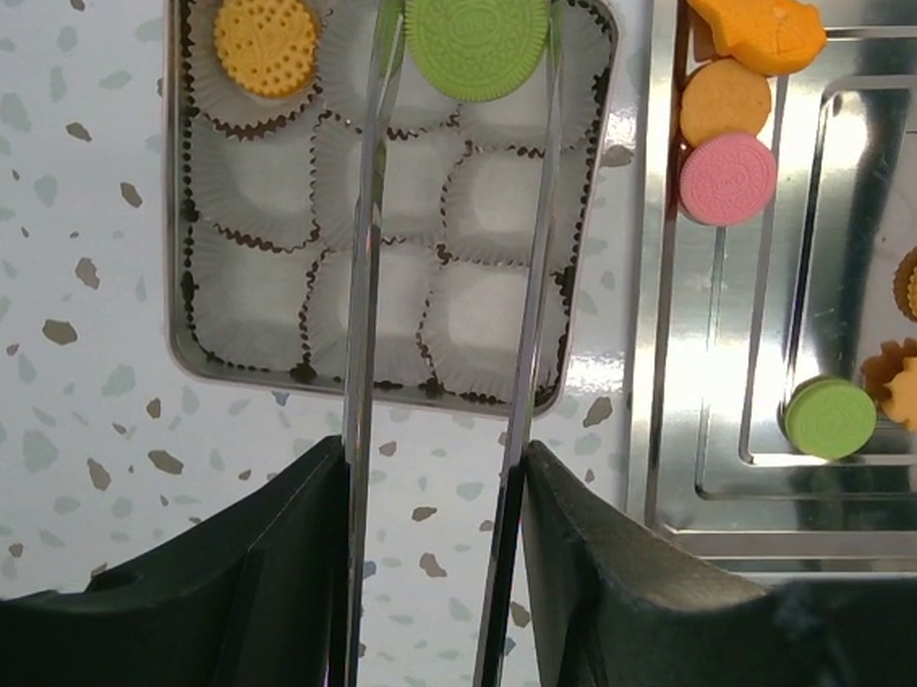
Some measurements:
Suppose the picture is mirrored left-to-right. Is the orange cookie at (726, 99) then to the right or left of the paper cup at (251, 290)?

Left

If the pink cookie at (726, 185) is tapped gently on its right side as the camera sees it, so it shifts a bit, are the paper cup and the pink cookie at (726, 185) closer together or further apart afterwards?

Closer together

If each half of the frame held a separate inventory, which half's inventory, left or right, would be missing the pink cookie at (726, 185)?

Left

Cropping in from just one edge, from which edge, top or bottom, would the paper cup survive longer than the pink cookie at (726, 185)?

Top

